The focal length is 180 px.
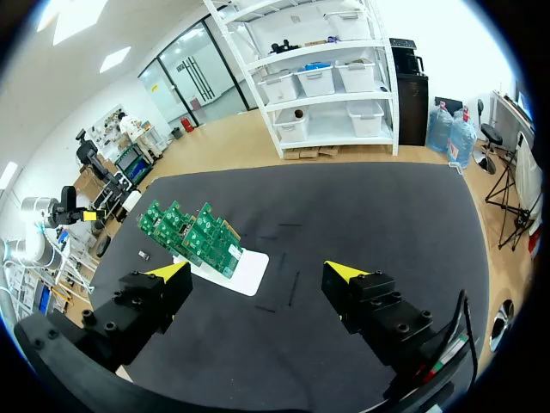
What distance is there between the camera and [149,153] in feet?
11.596

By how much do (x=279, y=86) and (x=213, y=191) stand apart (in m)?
1.161

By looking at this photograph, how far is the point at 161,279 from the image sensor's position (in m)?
0.072

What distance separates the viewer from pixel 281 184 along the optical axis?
423 millimetres

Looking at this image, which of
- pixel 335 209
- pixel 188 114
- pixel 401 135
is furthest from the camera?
pixel 188 114

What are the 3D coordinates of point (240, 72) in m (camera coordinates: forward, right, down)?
(2.816, -0.447, -2.442)

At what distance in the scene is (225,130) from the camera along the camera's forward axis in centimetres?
304.3

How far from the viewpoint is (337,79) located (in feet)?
3.801

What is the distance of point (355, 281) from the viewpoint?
70 millimetres

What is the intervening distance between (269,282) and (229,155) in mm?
2192

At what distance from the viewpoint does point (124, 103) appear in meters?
2.980

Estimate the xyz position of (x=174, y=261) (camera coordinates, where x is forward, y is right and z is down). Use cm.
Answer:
(38.1, -21.5, 14.5)

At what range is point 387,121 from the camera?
1269mm

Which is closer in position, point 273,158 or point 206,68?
point 273,158

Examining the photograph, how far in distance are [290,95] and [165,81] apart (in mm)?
3841

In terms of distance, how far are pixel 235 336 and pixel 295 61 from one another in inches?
76.03

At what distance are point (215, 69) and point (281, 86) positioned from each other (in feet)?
8.564

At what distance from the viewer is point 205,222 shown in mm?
228

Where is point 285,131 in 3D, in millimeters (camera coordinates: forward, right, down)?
(1536, 197, -623)

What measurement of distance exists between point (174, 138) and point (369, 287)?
5257 millimetres

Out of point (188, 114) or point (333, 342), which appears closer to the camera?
point (333, 342)

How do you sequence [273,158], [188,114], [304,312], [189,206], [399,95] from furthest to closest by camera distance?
[188,114] → [273,158] → [399,95] → [189,206] → [304,312]

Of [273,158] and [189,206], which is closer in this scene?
[189,206]
